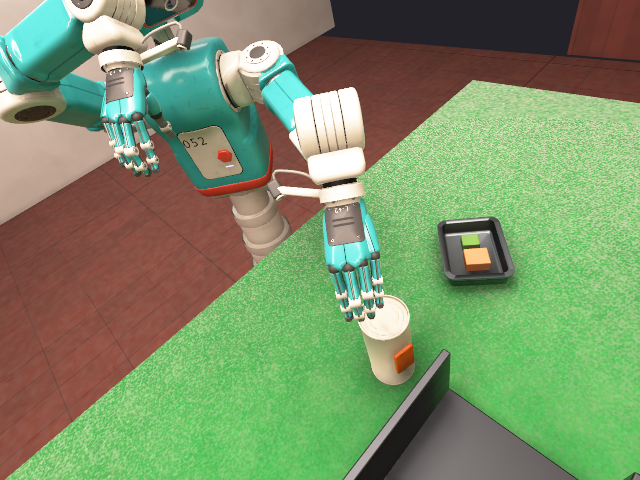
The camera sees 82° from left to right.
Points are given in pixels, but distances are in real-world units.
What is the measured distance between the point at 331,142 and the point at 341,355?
349 mm

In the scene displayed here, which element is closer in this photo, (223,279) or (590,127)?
(590,127)

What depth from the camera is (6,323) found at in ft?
6.465

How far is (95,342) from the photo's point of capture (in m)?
1.735

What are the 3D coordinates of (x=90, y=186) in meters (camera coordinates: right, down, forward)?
(-1.756, -0.409, 2.832)

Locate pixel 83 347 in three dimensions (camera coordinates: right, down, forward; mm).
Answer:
(-1106, 503, 1730)

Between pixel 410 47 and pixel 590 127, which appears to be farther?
pixel 410 47

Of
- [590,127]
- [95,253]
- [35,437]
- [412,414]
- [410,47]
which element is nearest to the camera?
[412,414]

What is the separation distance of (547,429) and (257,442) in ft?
1.190

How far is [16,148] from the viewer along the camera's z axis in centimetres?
262.5

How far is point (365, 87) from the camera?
9.567ft

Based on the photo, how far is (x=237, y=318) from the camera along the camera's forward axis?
0.654m

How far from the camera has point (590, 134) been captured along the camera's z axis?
0.773 meters

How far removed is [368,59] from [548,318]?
3246 mm

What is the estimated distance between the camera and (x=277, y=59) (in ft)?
2.046

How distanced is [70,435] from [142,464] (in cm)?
14.9

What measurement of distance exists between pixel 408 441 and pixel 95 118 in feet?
2.254

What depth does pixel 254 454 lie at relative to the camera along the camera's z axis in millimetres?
492

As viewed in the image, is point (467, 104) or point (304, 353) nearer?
point (304, 353)

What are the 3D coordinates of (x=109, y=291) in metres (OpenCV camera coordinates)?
(-1.114, 0.272, 1.957)

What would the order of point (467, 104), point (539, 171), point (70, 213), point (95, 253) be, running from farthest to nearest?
point (70, 213)
point (95, 253)
point (467, 104)
point (539, 171)

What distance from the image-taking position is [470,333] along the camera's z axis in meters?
0.538

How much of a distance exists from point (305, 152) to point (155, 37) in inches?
17.97
